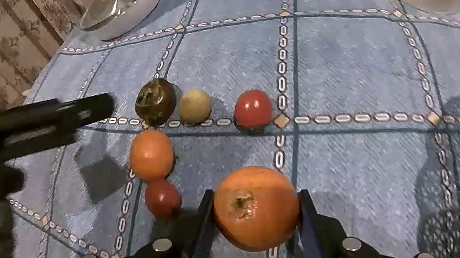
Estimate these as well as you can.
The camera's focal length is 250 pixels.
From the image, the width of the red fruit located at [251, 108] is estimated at 2.7 centimeters.
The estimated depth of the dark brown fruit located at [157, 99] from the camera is 21.2 centimeters.
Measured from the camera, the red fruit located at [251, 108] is 18.3 centimeters away.
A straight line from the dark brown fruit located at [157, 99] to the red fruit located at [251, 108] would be 8.9 centimeters long.
